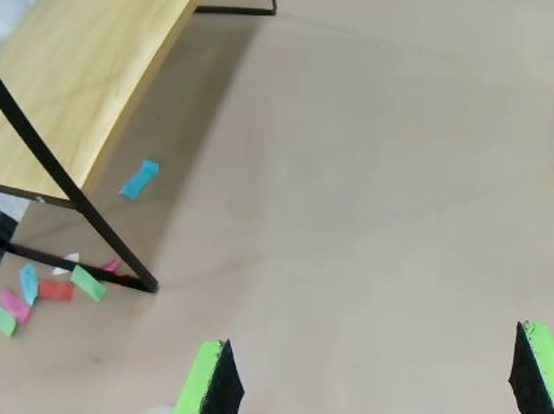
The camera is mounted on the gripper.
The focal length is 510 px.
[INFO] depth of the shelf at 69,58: 41.8 cm
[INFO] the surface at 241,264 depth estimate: 47.1 cm
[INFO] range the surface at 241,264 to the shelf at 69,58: 24.5 cm
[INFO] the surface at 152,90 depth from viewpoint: 61.2 cm
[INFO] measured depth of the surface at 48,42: 43.8 cm
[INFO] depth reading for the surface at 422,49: 58.0 cm
